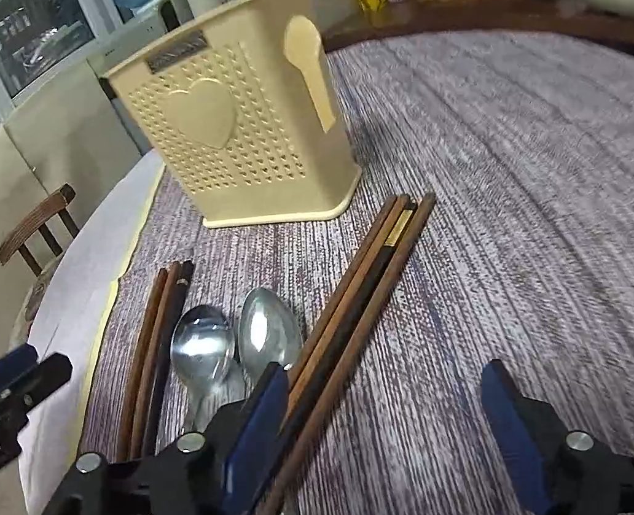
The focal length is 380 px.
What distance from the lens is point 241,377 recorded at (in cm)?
18.2

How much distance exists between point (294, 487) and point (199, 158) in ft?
0.71

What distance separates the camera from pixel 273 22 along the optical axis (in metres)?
0.17

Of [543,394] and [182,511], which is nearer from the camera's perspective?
[182,511]

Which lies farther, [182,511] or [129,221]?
[129,221]

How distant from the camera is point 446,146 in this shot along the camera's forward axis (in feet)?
0.89

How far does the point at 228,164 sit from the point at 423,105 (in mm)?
200

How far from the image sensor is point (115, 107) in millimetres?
926

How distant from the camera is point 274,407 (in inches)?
3.96

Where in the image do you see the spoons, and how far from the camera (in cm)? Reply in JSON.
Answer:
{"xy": [268, 335], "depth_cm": 18.7}

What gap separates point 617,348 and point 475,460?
8.1cm

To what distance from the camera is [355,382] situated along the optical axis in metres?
0.17

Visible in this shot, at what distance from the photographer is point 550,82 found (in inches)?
11.75

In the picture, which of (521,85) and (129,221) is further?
(129,221)

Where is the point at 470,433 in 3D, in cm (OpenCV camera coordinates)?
(5.9, 7.1, 12.9)

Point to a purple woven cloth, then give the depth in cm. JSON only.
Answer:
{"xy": [567, 240], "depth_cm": 17.1}

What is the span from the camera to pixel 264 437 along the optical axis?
9.1cm

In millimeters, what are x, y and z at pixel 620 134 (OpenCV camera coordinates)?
(231, -102, 213)

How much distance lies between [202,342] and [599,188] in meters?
0.25
